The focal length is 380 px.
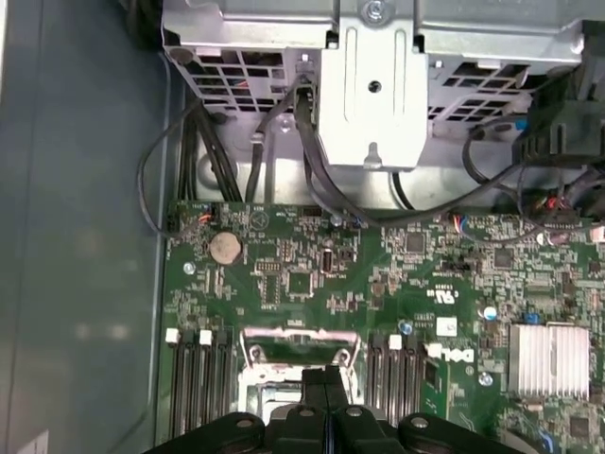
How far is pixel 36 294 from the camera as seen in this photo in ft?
0.411

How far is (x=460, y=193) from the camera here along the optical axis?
25.9cm

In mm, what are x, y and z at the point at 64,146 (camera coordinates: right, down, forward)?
(-85, -31, 134)

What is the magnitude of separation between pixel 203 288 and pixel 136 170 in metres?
0.085

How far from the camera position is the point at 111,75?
0.169 m

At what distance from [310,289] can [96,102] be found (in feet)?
0.513

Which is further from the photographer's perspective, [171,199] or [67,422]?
[171,199]

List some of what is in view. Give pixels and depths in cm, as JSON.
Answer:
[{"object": "green circuit board", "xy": [378, 284], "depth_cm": 24.2}]

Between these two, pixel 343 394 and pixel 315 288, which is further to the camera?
pixel 315 288

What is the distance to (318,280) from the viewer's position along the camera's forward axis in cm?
24.3

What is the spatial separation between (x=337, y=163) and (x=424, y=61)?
6.1cm

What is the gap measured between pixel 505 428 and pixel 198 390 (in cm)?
19.7

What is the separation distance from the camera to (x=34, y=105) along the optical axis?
11.5 centimetres

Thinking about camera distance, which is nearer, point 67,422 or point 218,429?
point 218,429

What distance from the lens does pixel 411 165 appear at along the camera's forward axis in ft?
0.542

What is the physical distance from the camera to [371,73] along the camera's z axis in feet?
0.545

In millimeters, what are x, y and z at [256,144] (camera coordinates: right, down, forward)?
(-31, -60, 262)

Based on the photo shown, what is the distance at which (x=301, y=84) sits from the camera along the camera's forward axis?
18.7 centimetres
